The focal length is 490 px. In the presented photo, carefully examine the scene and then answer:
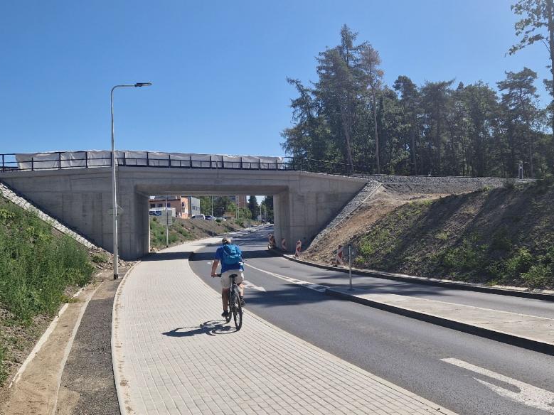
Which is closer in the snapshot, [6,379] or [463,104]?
[6,379]

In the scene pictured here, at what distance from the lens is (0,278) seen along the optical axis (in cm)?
1011

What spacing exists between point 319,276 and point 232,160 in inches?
750

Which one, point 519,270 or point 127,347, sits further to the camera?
point 519,270

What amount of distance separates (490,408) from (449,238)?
17.4m

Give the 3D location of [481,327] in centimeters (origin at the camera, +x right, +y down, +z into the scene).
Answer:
(373, 218, 884)

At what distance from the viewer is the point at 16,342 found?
8.13 metres

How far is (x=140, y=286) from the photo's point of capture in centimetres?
1841

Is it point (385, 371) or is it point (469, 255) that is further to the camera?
point (469, 255)

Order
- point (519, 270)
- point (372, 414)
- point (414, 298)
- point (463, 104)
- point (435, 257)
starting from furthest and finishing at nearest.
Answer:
1. point (463, 104)
2. point (435, 257)
3. point (519, 270)
4. point (414, 298)
5. point (372, 414)

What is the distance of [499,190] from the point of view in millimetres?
23760

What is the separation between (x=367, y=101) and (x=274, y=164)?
907 inches

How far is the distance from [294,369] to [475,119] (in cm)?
6028

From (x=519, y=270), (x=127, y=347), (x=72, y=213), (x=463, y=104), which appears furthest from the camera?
(x=463, y=104)

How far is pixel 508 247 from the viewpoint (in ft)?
57.7

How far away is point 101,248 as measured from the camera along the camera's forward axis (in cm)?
3166

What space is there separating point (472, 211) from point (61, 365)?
2026cm

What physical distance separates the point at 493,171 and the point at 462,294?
185ft

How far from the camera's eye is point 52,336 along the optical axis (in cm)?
952

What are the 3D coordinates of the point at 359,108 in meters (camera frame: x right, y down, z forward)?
(9.73, -11.68, 57.54)

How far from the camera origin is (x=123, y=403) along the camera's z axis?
5.64 meters

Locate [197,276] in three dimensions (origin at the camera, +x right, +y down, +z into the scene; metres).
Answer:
(-3.53, 3.08, 21.92)

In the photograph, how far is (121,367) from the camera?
728 centimetres
